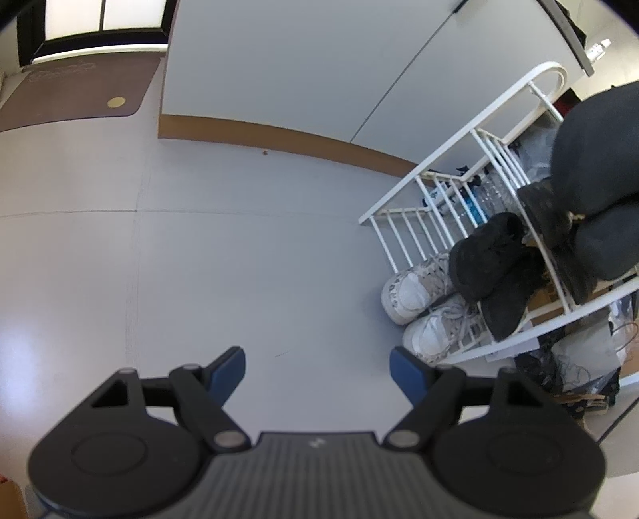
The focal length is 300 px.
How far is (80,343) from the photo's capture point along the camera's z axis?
1.126 feet

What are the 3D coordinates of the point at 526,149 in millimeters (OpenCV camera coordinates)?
(767, -489, 813)

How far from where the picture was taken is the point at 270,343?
0.502 meters

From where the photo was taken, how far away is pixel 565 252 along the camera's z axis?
37.2 cm

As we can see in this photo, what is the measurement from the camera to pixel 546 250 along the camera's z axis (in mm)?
410

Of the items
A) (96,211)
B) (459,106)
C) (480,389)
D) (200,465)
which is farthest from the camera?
(459,106)

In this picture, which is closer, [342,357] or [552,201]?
[552,201]

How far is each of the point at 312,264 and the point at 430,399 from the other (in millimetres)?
548

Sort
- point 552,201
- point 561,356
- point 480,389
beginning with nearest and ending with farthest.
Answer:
point 480,389, point 552,201, point 561,356

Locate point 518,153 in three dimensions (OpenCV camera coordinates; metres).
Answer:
(0.744, -0.477, 0.843)

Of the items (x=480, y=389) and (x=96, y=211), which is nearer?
(x=480, y=389)

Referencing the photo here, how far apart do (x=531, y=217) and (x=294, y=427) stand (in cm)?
54.4

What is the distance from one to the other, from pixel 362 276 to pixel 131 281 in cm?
48.1

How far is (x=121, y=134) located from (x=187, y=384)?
71.8 cm

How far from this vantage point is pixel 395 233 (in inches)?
30.88

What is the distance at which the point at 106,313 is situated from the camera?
384mm

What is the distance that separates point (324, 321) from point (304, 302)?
53mm

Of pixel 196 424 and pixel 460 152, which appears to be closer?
pixel 196 424

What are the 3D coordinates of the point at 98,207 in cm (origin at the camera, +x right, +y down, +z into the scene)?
(-42.0, -14.2, 43.9)

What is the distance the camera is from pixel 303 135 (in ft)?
2.314

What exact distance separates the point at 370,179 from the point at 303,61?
440 millimetres

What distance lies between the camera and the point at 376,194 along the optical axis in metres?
0.837

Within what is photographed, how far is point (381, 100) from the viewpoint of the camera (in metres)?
0.619
